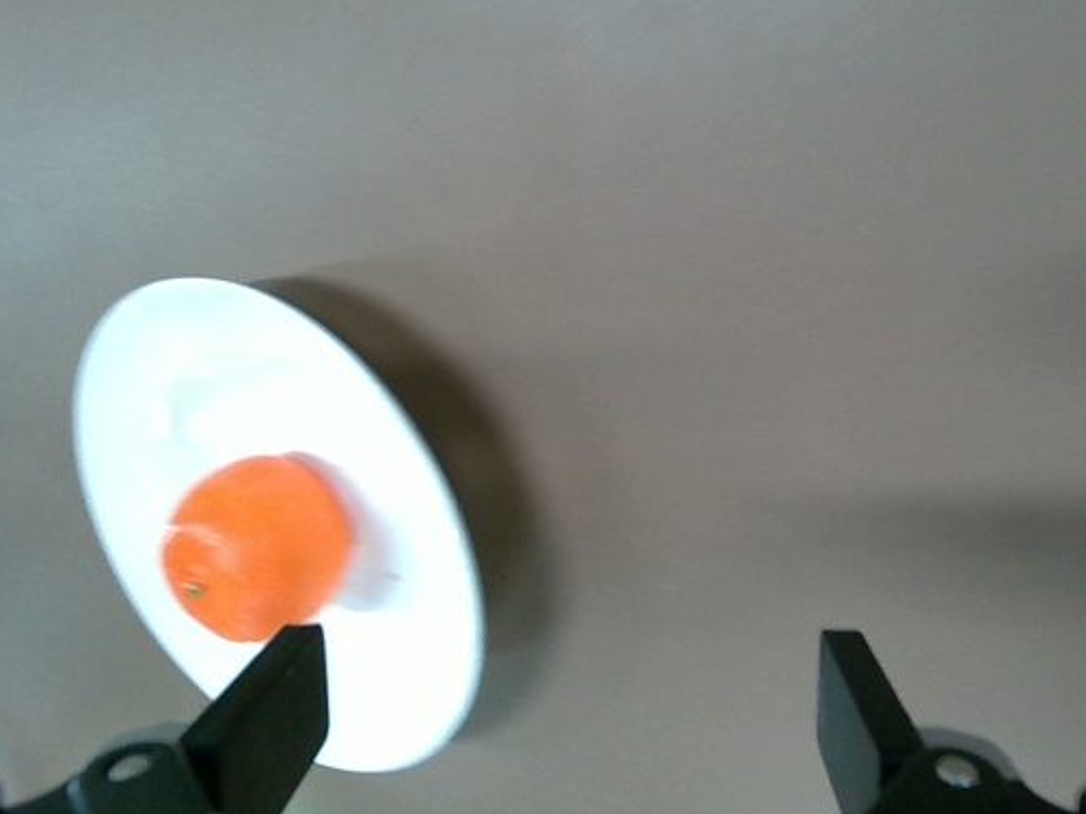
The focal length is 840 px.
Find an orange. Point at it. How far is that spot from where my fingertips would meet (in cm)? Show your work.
Where the fingertips would meet: pixel (581, 648), depth ≈ 16.4 cm
Orange: pixel (258, 540), depth ≈ 31.3 cm
Ahead = object depth − fingertip depth = 31.3 − 16.4 = 14.9 cm
Right of the fingertips ≈ -13.2 cm
Down from the fingertips ≈ 1.4 cm
Distance = √(ahead² + right² + down²) = √(14.9² + (-13.2)² + 1.4²) = 20.0 cm
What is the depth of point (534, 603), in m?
0.329
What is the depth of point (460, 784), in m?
0.383
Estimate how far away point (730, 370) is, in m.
0.263
